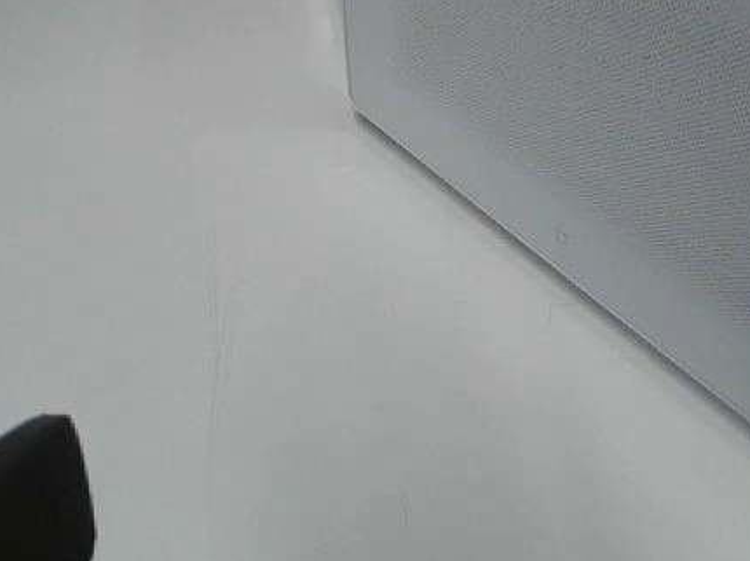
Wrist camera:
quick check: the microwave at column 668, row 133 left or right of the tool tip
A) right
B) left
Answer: A)
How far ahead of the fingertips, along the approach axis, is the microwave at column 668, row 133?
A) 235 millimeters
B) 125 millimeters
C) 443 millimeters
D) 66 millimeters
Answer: A)
